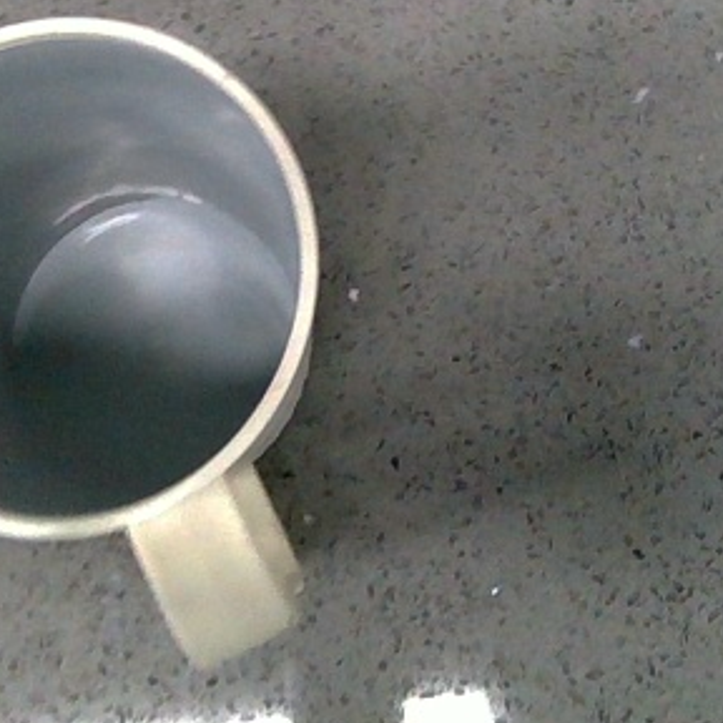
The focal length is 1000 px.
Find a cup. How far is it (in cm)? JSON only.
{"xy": [61, 254], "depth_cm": 25.4}
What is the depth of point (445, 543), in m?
0.235
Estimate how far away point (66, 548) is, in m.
0.236
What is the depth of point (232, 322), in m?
0.249
